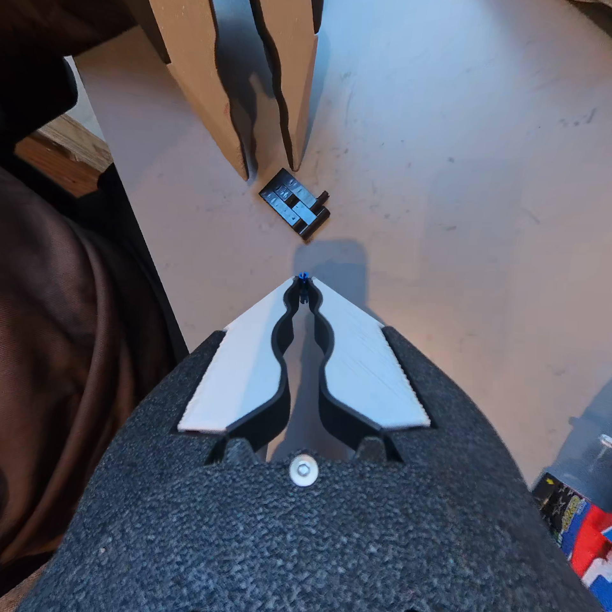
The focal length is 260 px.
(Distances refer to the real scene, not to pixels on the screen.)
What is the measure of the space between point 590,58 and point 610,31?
17mm

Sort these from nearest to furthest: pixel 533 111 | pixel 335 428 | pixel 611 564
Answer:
pixel 335 428
pixel 611 564
pixel 533 111

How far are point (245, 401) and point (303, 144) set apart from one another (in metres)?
0.175

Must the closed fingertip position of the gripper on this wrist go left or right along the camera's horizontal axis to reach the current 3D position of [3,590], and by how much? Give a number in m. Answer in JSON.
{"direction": "left", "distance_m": 0.337}

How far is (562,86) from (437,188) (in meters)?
0.086

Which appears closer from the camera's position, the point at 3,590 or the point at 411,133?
the point at 411,133

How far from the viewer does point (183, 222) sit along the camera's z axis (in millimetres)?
192

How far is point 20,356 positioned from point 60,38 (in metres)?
0.261

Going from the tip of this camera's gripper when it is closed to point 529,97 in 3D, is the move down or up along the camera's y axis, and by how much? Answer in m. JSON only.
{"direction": "up", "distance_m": 0.108}

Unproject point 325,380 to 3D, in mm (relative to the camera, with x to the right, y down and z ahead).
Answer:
(6, 22, 76)

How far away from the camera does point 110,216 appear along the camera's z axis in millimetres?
322

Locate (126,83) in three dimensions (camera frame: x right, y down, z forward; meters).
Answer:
(-0.149, -0.185, 0.213)

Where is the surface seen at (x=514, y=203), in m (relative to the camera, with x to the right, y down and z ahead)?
(0.120, -0.059, 0.148)

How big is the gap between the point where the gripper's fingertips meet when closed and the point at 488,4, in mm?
207

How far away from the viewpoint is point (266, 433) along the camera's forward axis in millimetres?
71

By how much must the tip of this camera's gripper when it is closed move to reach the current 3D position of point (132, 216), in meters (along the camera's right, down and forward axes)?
(-0.209, -0.094, 0.158)

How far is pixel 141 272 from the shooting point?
0.295 meters

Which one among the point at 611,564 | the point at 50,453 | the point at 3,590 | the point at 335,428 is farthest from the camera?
the point at 3,590

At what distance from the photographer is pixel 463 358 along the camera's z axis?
0.485 feet

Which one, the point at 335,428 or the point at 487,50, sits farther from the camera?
the point at 487,50

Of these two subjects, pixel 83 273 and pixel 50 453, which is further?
pixel 83 273

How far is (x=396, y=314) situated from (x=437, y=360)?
35mm

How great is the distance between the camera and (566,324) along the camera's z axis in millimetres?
139

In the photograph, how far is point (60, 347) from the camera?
199mm

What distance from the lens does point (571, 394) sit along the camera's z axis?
136 mm

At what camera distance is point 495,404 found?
0.143 m

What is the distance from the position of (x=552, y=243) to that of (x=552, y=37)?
0.402ft
